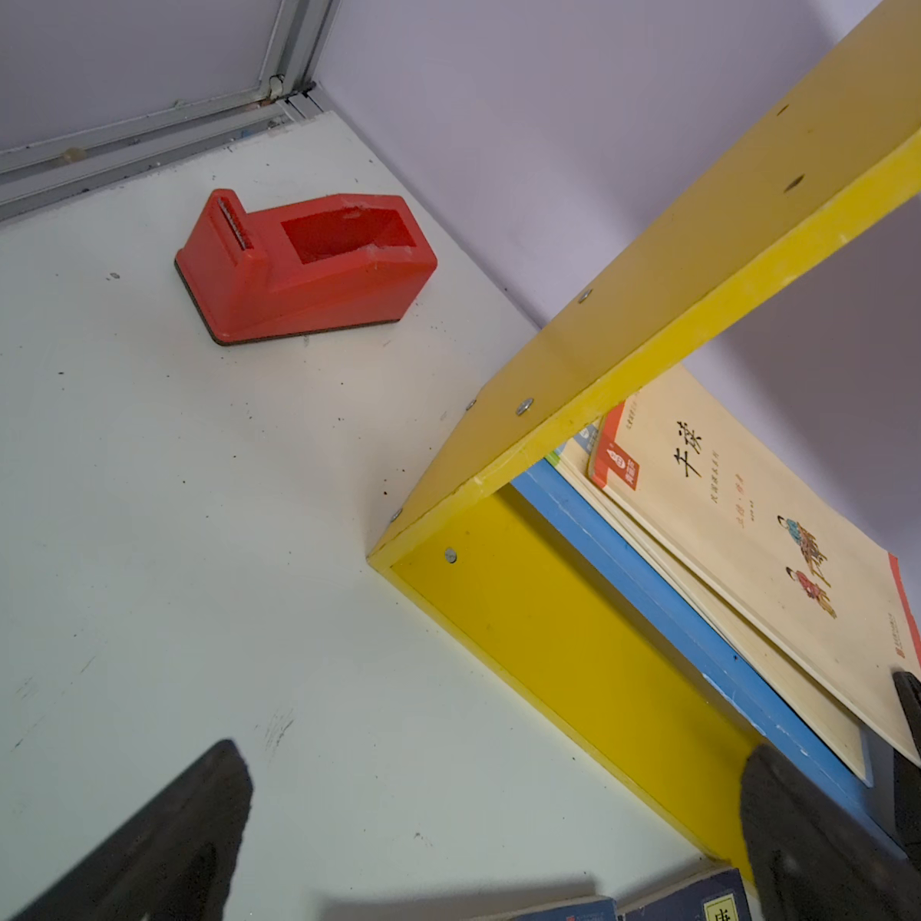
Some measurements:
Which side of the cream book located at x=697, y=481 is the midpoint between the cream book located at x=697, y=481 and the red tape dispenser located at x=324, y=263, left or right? left
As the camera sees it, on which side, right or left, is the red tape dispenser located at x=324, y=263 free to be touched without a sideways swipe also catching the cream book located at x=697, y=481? left
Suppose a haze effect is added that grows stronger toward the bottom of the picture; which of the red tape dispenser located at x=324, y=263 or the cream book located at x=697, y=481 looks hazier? the cream book
